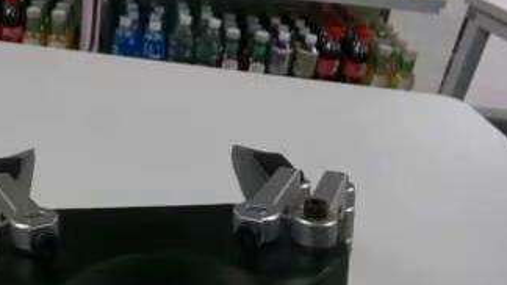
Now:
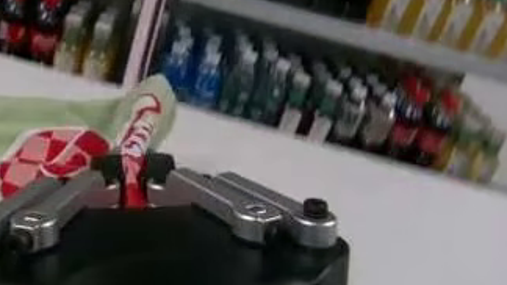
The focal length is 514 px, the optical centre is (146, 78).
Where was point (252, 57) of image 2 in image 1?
[188, 19]
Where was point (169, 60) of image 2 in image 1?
[118, 32]
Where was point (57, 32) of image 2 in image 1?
[21, 23]
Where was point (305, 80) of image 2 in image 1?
[236, 32]
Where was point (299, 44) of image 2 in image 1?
[235, 3]
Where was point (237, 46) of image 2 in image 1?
[176, 12]
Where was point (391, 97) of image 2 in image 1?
[312, 37]
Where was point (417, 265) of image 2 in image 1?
[158, 106]
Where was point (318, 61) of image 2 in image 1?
[250, 15]
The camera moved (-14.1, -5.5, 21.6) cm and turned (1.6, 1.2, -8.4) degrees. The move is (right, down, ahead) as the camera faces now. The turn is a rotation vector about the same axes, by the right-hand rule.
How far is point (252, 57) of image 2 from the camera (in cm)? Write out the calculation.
Match in image 1: (188, 19)
Lens distortion: small
With the camera's turn undone = (188, 19) rotated by (-1.6, -1.2, 8.4) degrees = (184, 39)
Disparity in x = 184 - 252 = -68 px
Pixels from centre = 184 - 146 = 38 px
Depth = (focal length × move right - pixels from centre × move ahead) / disparity = (514 × (-14.1) - 38 × 21.6) / (-68) = (-7247.4 - 820.8) / (-68) = -8068.2 / (-68) = 118.6 cm
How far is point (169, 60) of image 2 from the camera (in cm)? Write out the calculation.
Match in image 1: (118, 32)
Lens distortion: small
With the camera's turn undone = (118, 32) rotated by (-1.6, -1.2, 8.4) degrees = (113, 42)
Disparity in x = 113 - 169 = -56 px
Pixels from centre = 113 - 146 = -33 px
Depth = (focal length × move right - pixels from centre × move ahead) / disparity = (514 × (-14.1) - (-33) × 21.6) / (-56) = (-7247.4 - (-712.8)) / (-56) = -6534.6 / (-56) = 116.7 cm
